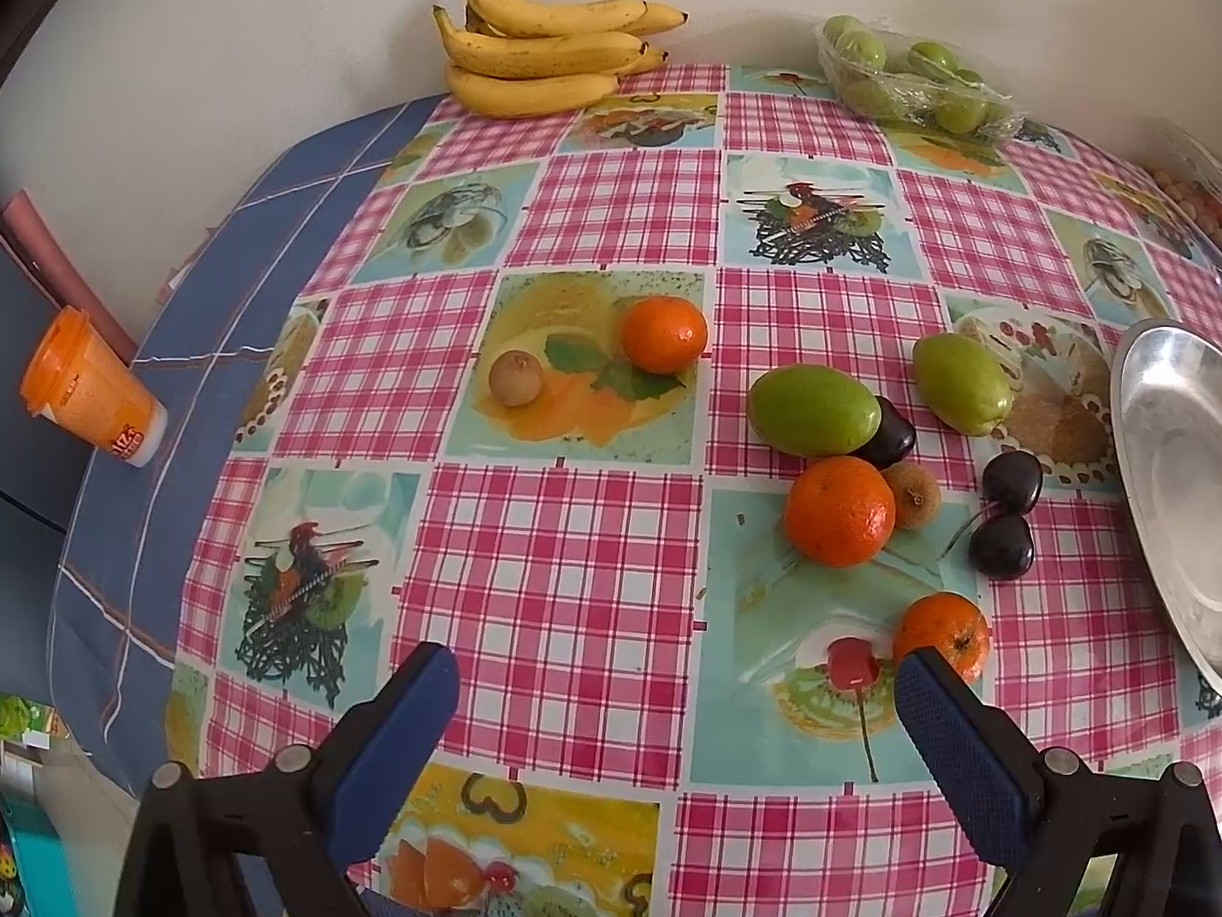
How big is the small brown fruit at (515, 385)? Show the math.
Actual size ~ 2.5 cm
Endpoints: (515, 350), (515, 407)
Size in pixels = 407 - 350 = 57 px
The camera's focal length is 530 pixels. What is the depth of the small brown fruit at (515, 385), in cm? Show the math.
Distance from the camera = focal length * actual size / size in pixels = 530 * 2.5 / 57 = 23.2 cm
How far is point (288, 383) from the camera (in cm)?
25.5
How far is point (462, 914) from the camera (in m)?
0.143
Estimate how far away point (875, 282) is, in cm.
25.0
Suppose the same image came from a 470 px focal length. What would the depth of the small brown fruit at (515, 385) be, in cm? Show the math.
Distance from the camera = focal length * actual size / size in pixels = 470 * 2.5 / 57 = 20.6 cm
